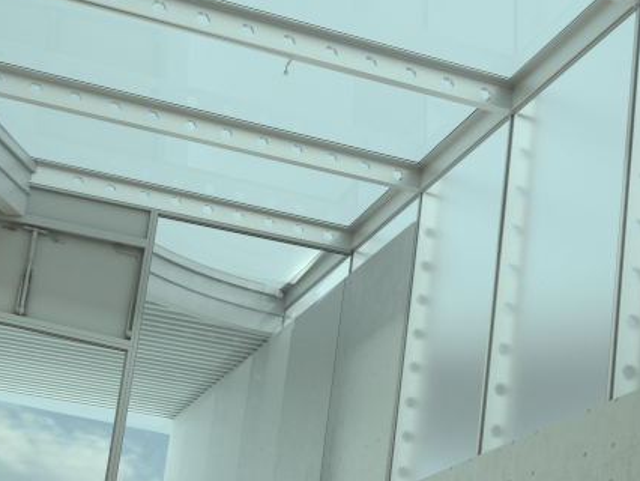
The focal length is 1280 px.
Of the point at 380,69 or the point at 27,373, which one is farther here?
the point at 27,373

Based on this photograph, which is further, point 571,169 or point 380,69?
point 380,69

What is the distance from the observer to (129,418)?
11.5m

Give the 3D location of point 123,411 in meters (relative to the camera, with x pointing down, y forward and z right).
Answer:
(1.52, 11.44, -1.74)

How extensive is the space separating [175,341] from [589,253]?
5.01 meters

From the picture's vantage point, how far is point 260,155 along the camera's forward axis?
35.6ft

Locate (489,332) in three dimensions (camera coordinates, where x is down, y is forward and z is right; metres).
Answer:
(0.65, 9.05, 1.20)

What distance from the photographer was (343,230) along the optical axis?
504 inches

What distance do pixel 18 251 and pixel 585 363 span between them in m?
5.95

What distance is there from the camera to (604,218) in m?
7.86

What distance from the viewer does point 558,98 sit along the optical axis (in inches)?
354

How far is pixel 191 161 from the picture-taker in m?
11.7

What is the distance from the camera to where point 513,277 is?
8.94m

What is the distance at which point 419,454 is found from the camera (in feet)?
32.0

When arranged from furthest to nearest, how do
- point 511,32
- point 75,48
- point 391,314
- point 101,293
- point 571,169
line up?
point 101,293 → point 391,314 → point 75,48 → point 511,32 → point 571,169

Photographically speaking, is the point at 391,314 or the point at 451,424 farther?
the point at 391,314

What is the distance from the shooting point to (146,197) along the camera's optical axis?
1255 centimetres

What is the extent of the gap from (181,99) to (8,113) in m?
1.56

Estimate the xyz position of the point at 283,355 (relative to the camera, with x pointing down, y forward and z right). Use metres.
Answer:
(1.09, 12.16, -0.35)

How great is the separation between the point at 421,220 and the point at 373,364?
4.30ft

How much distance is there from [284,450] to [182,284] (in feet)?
5.86

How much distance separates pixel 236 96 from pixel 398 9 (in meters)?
1.90

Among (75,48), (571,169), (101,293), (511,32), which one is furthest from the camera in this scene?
(101,293)
